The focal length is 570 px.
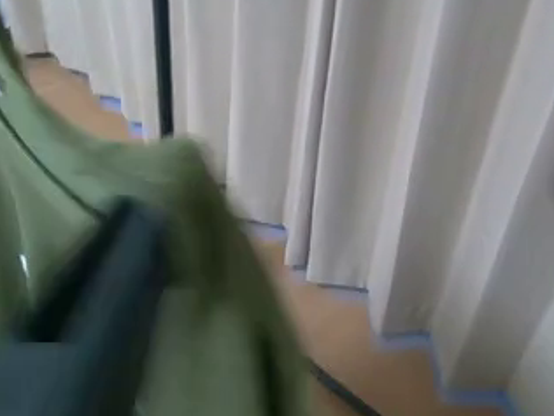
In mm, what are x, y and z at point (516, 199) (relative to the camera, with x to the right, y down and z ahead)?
(367, -12, 846)

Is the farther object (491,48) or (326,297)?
(326,297)

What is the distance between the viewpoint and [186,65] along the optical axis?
1.179 meters

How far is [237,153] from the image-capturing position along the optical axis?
1139mm

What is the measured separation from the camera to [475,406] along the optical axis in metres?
1.015

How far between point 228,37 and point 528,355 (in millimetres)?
812

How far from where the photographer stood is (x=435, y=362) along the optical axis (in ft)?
3.540

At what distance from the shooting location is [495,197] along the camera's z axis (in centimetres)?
87.8

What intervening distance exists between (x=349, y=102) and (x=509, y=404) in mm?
619

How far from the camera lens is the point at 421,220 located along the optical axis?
939mm

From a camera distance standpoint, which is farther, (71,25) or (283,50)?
(71,25)

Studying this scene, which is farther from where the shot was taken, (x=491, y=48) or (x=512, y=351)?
(x=512, y=351)

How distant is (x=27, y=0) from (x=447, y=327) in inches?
47.67

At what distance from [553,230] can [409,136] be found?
0.848ft

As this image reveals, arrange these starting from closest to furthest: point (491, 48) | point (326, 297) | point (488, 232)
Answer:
point (491, 48)
point (488, 232)
point (326, 297)

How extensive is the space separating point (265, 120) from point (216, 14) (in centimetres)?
21.6

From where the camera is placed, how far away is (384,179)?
1.023 meters

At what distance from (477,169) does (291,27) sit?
0.378 metres

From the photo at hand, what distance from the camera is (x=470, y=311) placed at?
1.025 metres

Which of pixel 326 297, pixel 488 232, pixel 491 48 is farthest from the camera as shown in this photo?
pixel 326 297

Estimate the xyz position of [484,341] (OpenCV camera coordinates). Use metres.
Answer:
(0.385, 0.247, 1.034)

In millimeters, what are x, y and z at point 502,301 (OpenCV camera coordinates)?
(387, 160, 954)

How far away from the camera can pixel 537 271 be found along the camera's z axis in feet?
2.846
